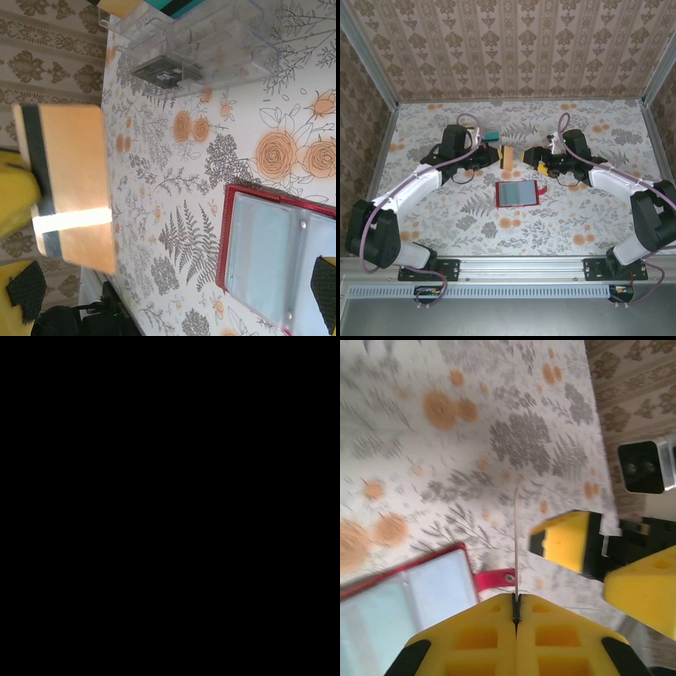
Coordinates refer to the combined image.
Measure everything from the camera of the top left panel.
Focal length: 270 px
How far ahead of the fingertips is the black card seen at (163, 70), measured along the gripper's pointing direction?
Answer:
Roughly 26.2 cm ahead of the tips.
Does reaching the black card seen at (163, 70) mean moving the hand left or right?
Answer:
It's left for the black card seen at (163, 70).
